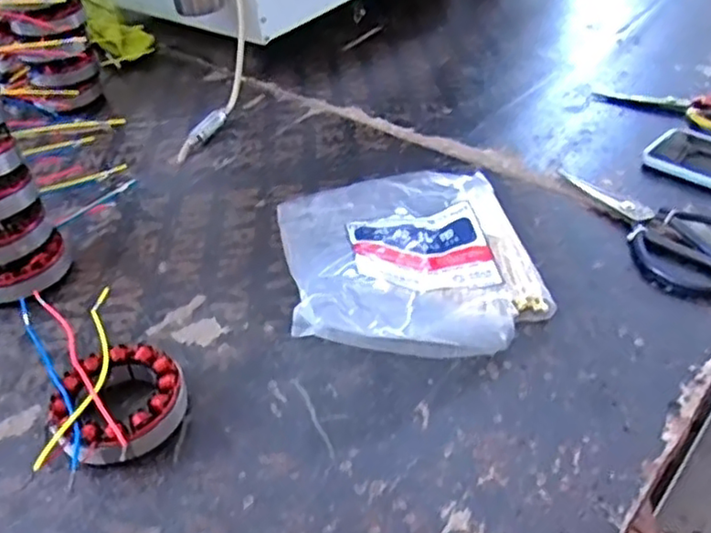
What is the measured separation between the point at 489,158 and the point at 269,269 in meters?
0.27

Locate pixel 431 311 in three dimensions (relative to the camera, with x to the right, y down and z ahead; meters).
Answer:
(0.057, 0.034, 0.489)

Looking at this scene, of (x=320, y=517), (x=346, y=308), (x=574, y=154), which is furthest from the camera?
(x=574, y=154)

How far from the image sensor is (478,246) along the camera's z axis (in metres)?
0.55

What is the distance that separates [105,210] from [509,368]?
0.43m

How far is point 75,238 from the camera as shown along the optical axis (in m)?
0.64

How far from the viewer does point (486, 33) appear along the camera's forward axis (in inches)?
38.35

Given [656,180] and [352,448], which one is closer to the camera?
[352,448]

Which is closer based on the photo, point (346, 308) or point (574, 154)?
point (346, 308)

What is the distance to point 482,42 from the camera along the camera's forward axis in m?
0.95

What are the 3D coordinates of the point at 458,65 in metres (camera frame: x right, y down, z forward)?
(0.137, -0.269, 0.879)

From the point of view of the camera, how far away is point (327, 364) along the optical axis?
1.607 ft

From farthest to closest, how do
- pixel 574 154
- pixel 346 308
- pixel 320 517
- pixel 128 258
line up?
pixel 574 154
pixel 128 258
pixel 346 308
pixel 320 517

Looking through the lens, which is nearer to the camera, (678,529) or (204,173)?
(204,173)

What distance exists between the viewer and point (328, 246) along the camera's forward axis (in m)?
0.55

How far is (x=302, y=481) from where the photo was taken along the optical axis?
1.364 feet

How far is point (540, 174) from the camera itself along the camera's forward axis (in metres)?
0.65

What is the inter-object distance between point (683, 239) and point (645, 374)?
0.513 feet

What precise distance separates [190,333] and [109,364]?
0.245 feet

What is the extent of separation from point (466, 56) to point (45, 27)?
53.4 centimetres

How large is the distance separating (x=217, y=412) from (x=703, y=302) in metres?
0.38

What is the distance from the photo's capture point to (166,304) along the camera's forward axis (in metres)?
0.55

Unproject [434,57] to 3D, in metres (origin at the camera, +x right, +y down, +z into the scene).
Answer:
(0.109, -0.288, 0.907)
